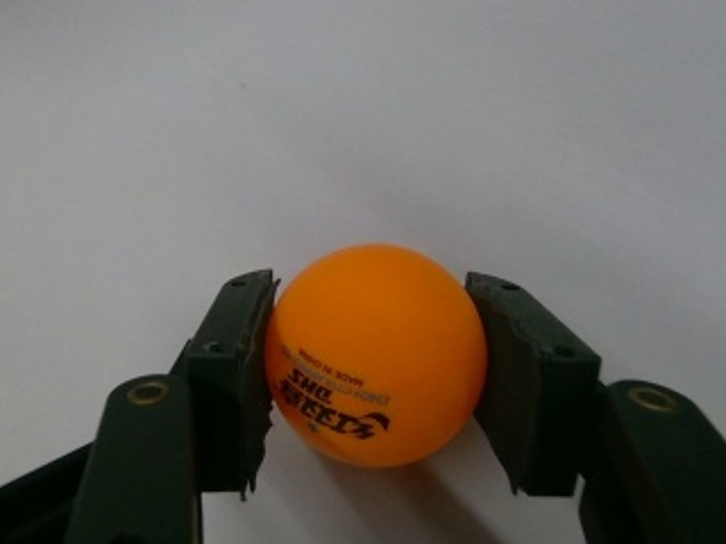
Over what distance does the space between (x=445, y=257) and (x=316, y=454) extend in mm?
58

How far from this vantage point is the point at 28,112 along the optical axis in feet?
0.515

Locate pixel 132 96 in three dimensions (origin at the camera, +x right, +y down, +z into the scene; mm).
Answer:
(-78, -59, 159)

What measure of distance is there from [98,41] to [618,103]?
6.97 inches

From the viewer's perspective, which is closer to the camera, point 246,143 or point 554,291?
point 554,291

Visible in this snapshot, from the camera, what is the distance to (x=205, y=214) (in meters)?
0.136

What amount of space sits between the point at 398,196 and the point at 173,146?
0.234 ft

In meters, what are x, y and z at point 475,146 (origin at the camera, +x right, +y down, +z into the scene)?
(0.032, -0.036, 0.146)

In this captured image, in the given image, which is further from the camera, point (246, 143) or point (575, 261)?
point (246, 143)

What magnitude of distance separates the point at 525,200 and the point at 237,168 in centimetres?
8.2

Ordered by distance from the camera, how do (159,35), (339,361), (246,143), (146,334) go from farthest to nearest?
(159,35)
(246,143)
(146,334)
(339,361)

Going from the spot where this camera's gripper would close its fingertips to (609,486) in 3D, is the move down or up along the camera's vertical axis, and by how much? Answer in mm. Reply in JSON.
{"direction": "down", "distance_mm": 21}

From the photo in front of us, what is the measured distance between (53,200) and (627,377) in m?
0.160

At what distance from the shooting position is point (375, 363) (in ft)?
0.211

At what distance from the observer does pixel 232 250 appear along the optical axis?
13.1 centimetres

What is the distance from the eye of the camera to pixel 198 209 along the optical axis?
0.449ft

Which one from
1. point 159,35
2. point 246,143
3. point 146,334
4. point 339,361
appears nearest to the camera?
point 339,361

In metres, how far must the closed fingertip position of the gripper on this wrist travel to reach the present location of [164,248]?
0.058

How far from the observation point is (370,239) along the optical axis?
13.2cm

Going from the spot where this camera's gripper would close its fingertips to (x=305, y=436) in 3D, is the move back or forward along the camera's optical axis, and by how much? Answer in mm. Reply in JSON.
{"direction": "back", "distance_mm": 42}

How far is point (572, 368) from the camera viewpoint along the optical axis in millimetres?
68

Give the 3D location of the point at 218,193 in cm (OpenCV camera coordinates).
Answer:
(-4.2, -2.3, 14.0)

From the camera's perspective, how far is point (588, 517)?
70 mm

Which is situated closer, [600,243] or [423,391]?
[423,391]

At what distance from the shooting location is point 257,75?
0.532 ft

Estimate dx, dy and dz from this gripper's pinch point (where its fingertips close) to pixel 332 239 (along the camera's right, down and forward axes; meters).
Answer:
(-0.007, -0.015, 0.019)
